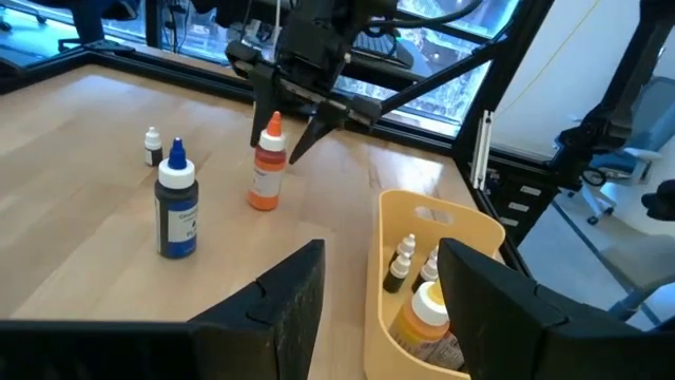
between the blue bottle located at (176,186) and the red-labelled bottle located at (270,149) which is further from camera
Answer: The red-labelled bottle is further away.
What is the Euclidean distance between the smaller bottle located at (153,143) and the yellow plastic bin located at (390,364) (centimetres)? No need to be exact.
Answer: Roughly 37cm in a straight line.
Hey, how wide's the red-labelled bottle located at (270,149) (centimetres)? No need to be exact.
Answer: Somewhere near 3cm.
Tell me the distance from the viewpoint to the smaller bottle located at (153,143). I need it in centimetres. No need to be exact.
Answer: That's 42cm.
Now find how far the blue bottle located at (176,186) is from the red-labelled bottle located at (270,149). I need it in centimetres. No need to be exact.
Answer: approx 12cm
